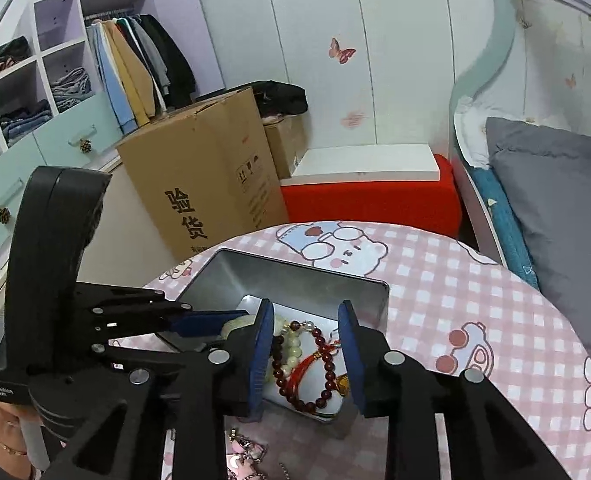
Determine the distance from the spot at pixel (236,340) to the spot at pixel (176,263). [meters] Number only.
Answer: 1.175
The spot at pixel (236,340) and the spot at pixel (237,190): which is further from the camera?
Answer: spot at pixel (237,190)
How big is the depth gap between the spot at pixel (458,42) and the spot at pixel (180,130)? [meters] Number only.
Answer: 0.109
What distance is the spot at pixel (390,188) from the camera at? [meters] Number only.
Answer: 1.000
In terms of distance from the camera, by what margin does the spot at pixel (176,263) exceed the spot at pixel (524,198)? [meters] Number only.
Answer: 0.579
